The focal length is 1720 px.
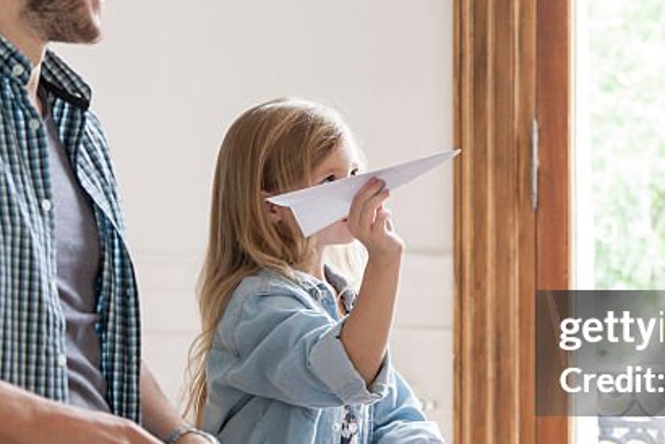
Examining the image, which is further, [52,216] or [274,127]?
[274,127]

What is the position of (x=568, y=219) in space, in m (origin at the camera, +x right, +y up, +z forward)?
(0.53, 0.01, 3.83)

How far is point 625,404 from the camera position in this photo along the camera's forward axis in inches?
154

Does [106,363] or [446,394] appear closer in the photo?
[106,363]

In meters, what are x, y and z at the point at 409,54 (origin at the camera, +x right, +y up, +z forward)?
(0.17, 0.38, 3.89)

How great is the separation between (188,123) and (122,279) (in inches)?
85.5

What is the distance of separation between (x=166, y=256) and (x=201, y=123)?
326mm

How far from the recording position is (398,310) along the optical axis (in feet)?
12.6

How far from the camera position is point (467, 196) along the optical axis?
3834mm

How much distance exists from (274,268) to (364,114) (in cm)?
151

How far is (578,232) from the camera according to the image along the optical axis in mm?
3866

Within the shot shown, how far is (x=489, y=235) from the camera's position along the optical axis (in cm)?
383

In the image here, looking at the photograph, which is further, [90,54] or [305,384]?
[90,54]

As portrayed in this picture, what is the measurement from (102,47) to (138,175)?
326 millimetres

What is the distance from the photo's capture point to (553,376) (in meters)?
3.88

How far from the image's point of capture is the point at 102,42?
414cm

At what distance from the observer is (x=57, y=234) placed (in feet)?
6.21

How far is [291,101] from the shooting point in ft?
8.48

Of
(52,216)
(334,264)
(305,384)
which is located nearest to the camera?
(52,216)

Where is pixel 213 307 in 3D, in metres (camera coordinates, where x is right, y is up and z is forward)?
(-0.17, -0.12, 2.47)

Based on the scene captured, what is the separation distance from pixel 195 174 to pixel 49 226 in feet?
7.41

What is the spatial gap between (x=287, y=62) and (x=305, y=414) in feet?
5.98

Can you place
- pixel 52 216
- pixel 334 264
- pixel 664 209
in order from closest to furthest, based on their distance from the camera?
1. pixel 52 216
2. pixel 334 264
3. pixel 664 209
